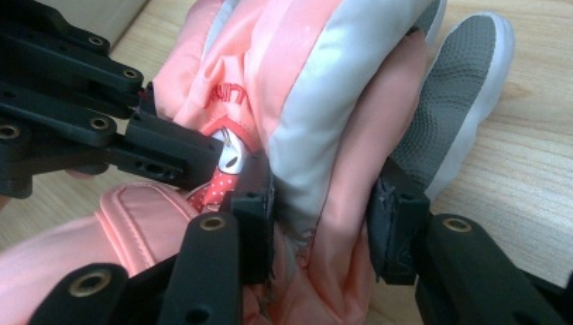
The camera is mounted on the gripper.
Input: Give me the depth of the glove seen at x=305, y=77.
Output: Around 7.0 cm.
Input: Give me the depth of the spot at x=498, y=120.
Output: Around 13.1 cm.
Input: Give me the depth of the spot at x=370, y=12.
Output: Around 6.3 cm.
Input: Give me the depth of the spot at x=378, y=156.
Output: Around 8.1 cm.
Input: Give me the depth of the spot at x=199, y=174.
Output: Around 9.6 cm.
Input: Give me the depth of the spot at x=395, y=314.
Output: Around 11.9 cm.
